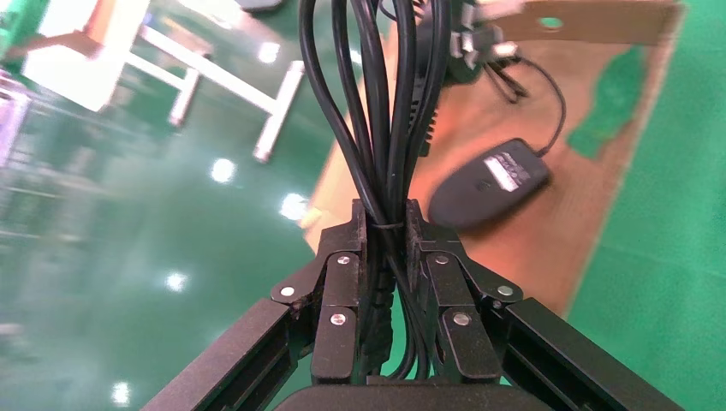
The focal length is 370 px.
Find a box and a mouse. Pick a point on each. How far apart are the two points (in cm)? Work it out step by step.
Box: at (538, 246), depth ≈ 29.7 cm
Mouse: at (487, 188), depth ≈ 32.2 cm
Offset across the image ≈ 5.7 cm
Depth offset = 32.2 - 29.7 = 2.5 cm
Straight-line distance = √(offset across the image² + depth offset²) = √(5.7² + 2.5²) = 6.2 cm
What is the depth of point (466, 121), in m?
0.355
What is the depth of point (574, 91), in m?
0.305
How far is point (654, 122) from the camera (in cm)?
27.0
